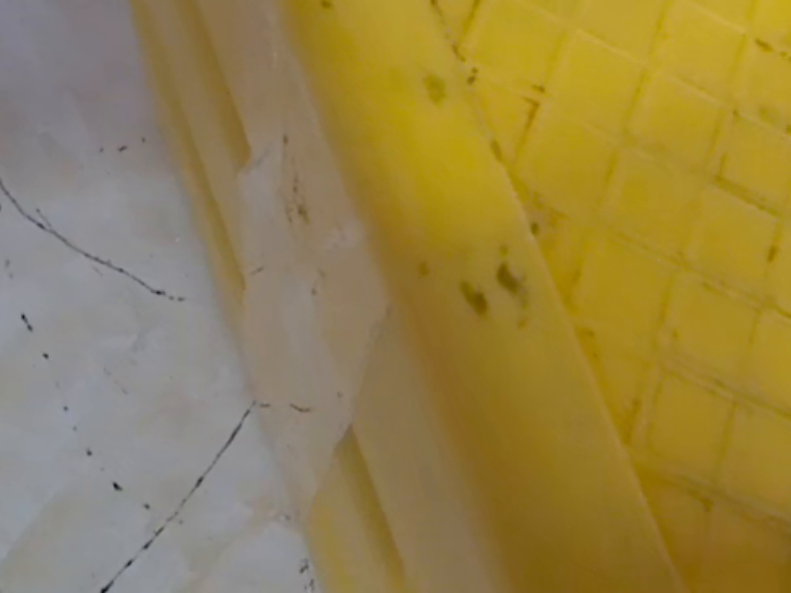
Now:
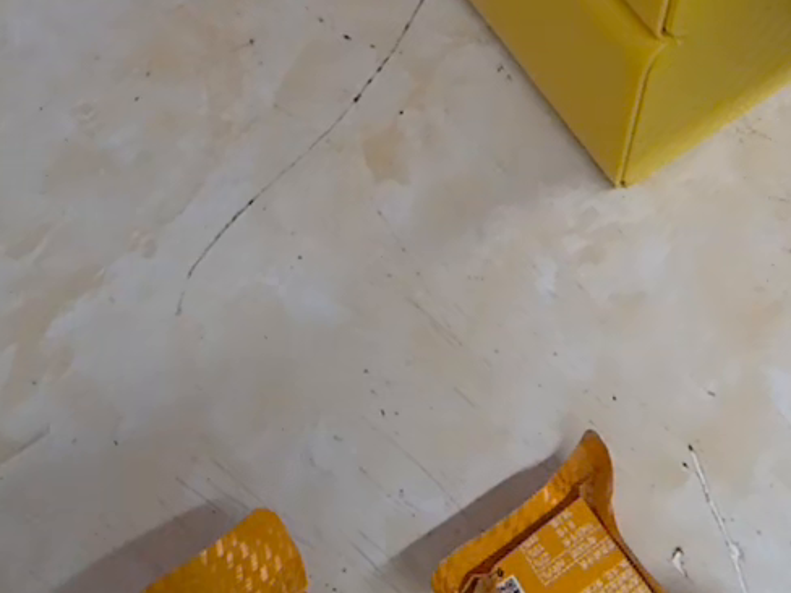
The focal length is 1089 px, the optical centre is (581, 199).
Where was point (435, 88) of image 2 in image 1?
[212, 589]
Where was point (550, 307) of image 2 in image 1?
out of view
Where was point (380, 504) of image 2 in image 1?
out of view
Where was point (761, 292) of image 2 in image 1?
out of view
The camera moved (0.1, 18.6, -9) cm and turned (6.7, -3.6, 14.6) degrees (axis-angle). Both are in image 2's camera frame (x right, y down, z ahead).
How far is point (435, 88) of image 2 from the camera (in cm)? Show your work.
In image 1: (212, 589)
Lens distortion: small, but non-square pixels can throw off triangulation
Depth by eye: about 37.0 cm
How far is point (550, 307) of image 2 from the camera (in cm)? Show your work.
In image 1: out of view, so can't triangulate
Depth by eye: about 33.7 cm
